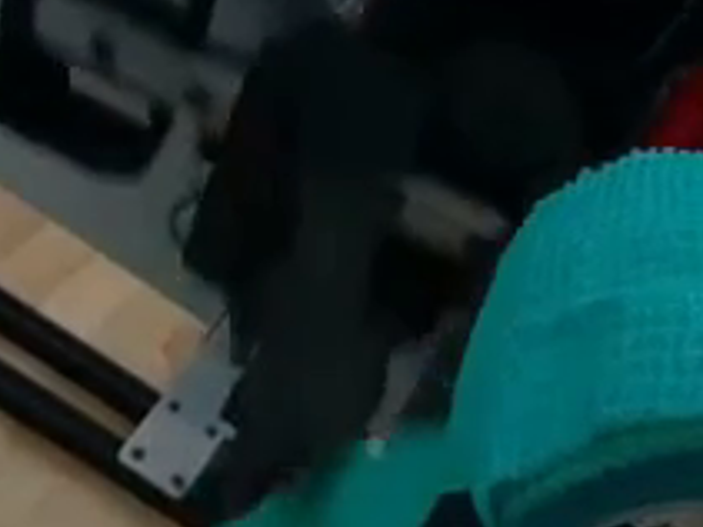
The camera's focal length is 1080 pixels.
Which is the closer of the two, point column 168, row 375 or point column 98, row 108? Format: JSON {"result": "point column 98, row 108"}
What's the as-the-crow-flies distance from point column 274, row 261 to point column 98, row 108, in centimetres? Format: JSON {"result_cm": 5.2}
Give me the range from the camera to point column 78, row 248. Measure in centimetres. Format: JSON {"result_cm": 84.0}
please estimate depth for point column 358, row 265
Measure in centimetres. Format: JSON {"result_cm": 19.9}
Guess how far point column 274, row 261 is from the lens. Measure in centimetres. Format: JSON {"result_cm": 21.0}
